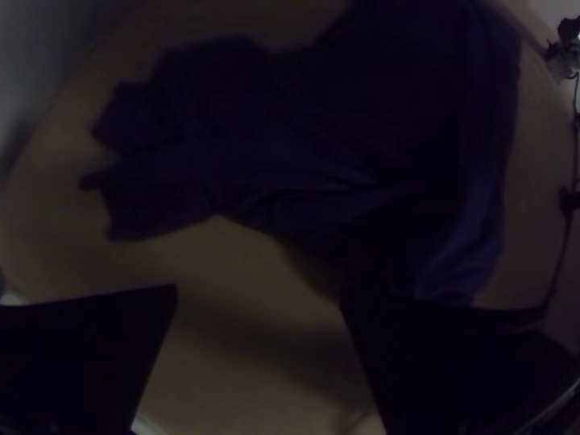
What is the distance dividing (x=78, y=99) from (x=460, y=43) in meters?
0.539

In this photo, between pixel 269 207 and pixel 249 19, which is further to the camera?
pixel 249 19

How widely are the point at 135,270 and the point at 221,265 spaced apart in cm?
9.2

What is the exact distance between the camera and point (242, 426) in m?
0.233

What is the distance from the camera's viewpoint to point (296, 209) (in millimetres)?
229

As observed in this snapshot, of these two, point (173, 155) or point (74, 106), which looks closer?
point (173, 155)

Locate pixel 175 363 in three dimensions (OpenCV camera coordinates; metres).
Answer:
(-0.114, 0.151, 0.239)

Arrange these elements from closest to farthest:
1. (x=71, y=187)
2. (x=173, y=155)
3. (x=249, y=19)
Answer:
1. (x=173, y=155)
2. (x=71, y=187)
3. (x=249, y=19)

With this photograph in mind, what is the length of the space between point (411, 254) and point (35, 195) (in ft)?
1.446

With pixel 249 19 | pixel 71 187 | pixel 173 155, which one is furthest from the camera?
pixel 249 19

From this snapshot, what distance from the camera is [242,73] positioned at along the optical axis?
0.243 metres

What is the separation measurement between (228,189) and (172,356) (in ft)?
0.586

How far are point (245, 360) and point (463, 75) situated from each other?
423mm

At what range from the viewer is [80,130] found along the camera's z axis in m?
0.264

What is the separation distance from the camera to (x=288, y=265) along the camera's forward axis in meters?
0.257

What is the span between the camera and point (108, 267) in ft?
0.810

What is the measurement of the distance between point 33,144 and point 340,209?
0.416 m

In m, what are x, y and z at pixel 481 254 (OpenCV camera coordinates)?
(0.201, 0.036, 0.238)

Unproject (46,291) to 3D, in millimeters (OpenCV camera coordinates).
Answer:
(-298, 92, 236)

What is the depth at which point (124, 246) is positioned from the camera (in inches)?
9.87

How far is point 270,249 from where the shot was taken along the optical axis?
258mm

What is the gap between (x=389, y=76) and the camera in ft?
0.856
